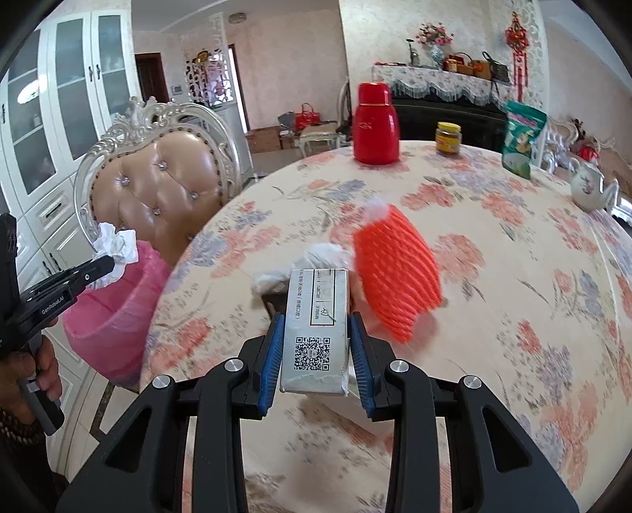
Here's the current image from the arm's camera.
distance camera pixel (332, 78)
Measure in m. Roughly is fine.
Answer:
3.01 metres
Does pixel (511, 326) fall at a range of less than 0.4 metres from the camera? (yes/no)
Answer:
Yes
